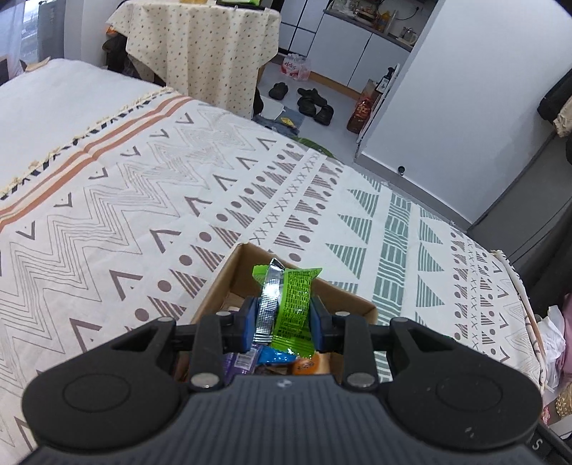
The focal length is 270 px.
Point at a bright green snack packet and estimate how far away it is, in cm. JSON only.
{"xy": [290, 334], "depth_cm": 13.3}
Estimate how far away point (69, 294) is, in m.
0.233
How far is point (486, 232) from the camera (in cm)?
126.8
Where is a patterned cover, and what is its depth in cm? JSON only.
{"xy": [116, 236], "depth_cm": 30.2}
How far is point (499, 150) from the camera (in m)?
1.042
